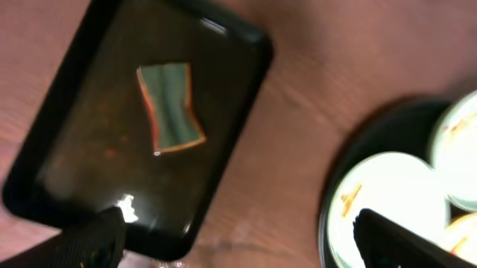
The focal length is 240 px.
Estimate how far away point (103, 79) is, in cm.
26.5
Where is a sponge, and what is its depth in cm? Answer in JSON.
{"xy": [170, 106], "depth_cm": 25.1}
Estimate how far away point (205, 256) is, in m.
0.297
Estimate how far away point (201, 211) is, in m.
0.293
